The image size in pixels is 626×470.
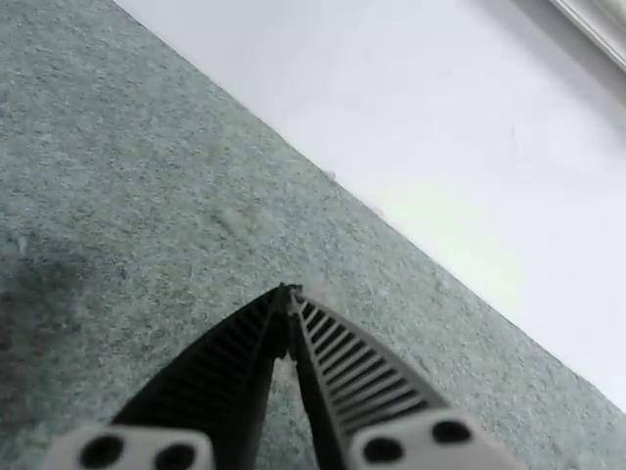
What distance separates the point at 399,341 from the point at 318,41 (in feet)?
0.942

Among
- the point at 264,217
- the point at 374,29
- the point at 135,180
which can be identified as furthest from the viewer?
the point at 374,29

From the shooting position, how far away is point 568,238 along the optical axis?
0.457 meters

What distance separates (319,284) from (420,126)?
0.205 meters

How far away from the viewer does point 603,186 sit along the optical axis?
16.77 inches

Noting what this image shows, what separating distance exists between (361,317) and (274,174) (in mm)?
155

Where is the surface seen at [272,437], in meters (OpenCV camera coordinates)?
(-0.020, 0.103, 0.229)

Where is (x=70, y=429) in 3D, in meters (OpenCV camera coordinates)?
(-0.097, 0.078, 0.179)

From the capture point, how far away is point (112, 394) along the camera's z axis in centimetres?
19.7

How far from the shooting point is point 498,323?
479 mm

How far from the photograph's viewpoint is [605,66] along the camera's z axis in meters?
0.379

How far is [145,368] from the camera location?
0.214 meters

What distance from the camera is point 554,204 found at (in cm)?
44.4

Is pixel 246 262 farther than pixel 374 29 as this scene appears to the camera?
No

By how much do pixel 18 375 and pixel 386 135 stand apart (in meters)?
0.370

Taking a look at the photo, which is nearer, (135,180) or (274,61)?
(135,180)

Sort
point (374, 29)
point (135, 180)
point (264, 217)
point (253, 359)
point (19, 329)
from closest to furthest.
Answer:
point (253, 359), point (19, 329), point (135, 180), point (264, 217), point (374, 29)

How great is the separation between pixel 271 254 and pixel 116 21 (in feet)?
0.925

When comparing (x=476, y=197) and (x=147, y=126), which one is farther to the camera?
(x=476, y=197)

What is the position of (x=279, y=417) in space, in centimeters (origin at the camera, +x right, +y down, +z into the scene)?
(-1.8, 9.7, 23.9)

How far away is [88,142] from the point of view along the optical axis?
0.966ft

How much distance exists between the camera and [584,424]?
45.1 centimetres

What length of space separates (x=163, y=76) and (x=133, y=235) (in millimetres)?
204
